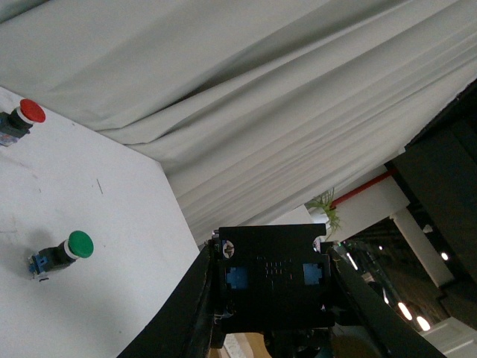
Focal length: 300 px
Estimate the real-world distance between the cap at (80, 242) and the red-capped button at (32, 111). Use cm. 20.5 centimeters
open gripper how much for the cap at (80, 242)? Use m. 0.032 meters
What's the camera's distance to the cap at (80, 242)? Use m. 0.380 meters
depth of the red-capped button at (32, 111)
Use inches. 16.6 inches
